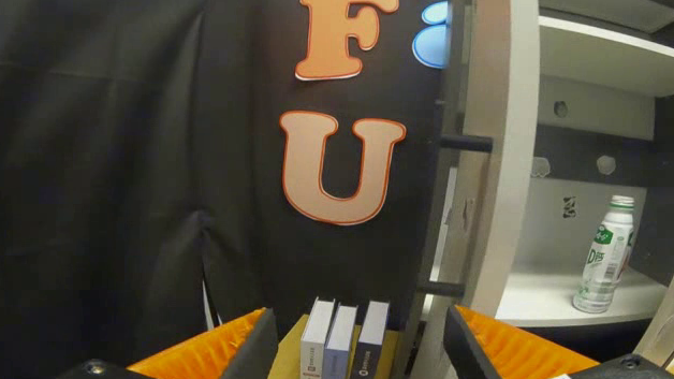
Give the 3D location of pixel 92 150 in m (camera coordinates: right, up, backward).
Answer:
(-0.539, 0.074, -0.612)

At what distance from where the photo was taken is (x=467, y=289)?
185mm

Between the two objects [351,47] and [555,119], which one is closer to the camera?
[555,119]

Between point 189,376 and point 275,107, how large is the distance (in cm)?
93.4

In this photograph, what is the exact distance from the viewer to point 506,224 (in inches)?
5.95

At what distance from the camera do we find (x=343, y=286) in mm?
992

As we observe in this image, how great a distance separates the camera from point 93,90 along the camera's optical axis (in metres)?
0.59

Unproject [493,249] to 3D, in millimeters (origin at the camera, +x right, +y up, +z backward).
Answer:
(75, -36, -154)

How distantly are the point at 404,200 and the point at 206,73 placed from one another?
29.06 inches

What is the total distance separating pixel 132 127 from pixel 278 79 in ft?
1.45

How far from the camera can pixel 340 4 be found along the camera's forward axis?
857mm

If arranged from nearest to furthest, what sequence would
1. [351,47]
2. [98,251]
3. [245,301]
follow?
[98,251]
[351,47]
[245,301]

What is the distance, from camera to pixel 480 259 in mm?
167

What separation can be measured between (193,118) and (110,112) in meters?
0.35

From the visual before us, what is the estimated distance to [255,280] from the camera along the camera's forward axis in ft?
3.48

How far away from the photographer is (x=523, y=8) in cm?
13.3

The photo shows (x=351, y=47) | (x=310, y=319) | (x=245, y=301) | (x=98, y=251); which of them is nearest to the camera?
(x=310, y=319)

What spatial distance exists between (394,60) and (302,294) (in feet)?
2.73

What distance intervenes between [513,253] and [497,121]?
80 mm

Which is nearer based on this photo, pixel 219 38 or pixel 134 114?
pixel 134 114

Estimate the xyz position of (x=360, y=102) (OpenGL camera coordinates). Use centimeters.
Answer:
(6.0, 26.3, -88.7)

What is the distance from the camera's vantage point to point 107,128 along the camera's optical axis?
0.65 metres

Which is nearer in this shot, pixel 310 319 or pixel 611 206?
pixel 611 206
